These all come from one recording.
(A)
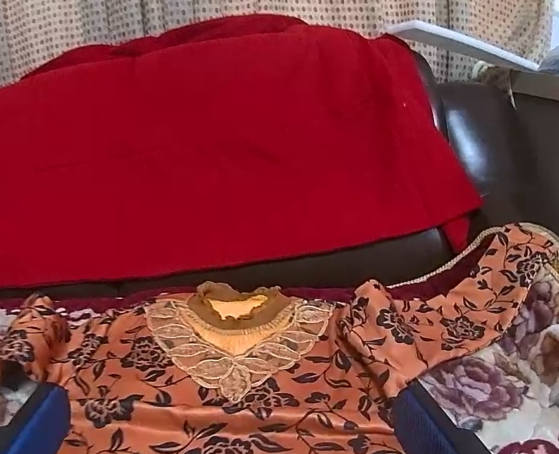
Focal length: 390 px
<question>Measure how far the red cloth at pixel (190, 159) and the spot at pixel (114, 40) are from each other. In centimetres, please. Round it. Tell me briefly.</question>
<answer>Best guess: 59 centimetres.</answer>
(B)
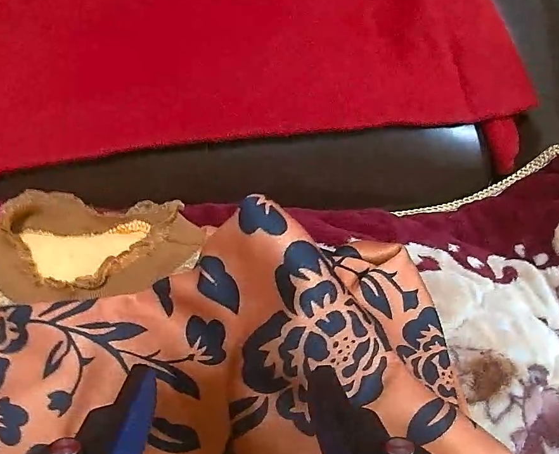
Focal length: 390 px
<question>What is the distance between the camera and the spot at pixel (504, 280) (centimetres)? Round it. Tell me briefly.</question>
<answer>The depth is 30 centimetres.</answer>
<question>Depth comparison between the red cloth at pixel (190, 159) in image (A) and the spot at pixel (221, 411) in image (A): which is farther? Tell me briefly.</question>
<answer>It would be the red cloth at pixel (190, 159) in image (A).</answer>
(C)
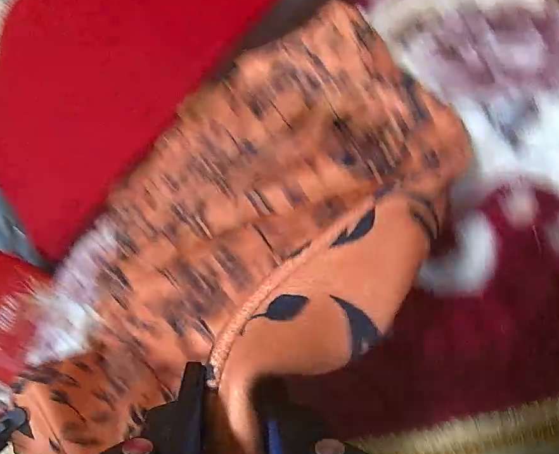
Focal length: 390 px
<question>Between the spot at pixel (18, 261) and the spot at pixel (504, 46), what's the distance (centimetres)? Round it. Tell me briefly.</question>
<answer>Estimated: 105 centimetres.</answer>
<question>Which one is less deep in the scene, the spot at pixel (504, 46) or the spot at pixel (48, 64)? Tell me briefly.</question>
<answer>Looks like the spot at pixel (504, 46).</answer>
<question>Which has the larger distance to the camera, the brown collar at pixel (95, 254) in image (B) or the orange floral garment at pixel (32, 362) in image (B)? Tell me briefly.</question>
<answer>The brown collar, by depth.</answer>
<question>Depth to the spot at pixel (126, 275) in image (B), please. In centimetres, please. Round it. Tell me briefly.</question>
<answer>It's about 22 centimetres away.</answer>
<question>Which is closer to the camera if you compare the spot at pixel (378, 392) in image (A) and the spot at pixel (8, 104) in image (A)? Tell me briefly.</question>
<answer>It's the spot at pixel (378, 392) in image (A).</answer>
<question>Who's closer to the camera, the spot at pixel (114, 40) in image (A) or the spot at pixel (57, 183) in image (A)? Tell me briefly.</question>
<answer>The spot at pixel (57, 183) in image (A) is in front.</answer>
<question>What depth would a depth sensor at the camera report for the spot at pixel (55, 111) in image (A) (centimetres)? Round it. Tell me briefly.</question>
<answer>That's 77 centimetres.</answer>
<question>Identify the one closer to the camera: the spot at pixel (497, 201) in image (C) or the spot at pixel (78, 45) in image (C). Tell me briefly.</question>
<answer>Going with the spot at pixel (497, 201) in image (C).</answer>
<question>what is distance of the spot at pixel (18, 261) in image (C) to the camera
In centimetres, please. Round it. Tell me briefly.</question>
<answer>That's 83 centimetres.</answer>
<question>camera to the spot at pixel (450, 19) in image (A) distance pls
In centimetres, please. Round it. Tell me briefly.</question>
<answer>Approximately 113 centimetres.</answer>
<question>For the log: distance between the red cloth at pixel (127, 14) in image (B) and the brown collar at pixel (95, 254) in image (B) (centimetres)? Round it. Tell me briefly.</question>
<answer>Straight line: 25 centimetres.</answer>
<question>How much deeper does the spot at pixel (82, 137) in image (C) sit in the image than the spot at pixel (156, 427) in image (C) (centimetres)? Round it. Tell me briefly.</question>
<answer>Around 62 centimetres deeper.</answer>
